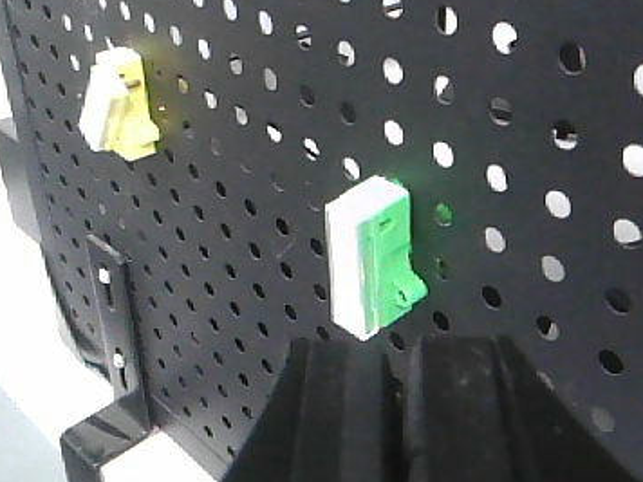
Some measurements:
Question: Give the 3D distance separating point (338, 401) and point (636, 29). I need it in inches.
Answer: 3.7 in.

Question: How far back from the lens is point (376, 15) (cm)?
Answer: 20.1 cm.

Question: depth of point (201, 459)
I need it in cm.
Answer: 39.5 cm.

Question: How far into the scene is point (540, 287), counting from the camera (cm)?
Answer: 19.8 cm.

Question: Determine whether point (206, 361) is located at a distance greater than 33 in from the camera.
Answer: No.

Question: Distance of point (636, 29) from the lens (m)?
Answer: 0.153 m.

